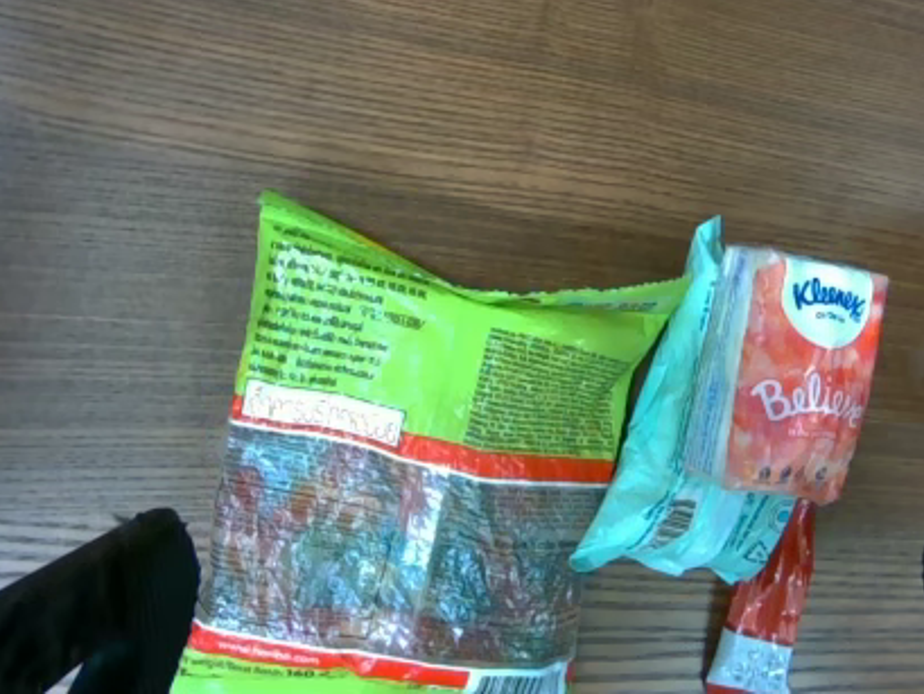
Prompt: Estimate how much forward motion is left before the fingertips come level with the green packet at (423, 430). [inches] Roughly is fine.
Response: 5 inches.

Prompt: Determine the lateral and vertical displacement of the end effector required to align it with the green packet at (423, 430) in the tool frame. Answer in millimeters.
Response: Left 44 millimeters, down 70 millimeters.

